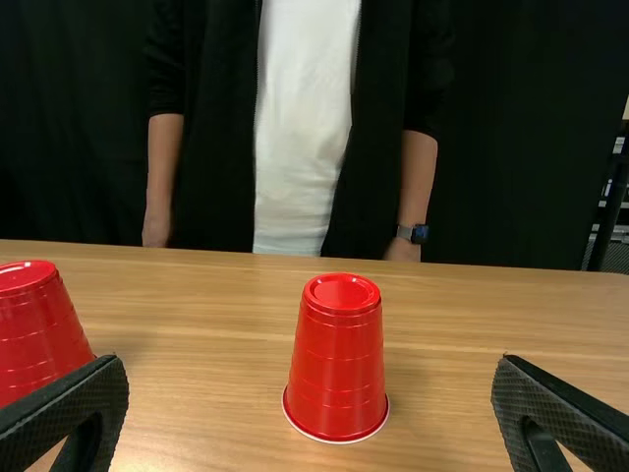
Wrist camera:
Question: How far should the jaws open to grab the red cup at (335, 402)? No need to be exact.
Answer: 7 cm.

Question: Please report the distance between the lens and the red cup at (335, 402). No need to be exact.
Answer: 30 cm.

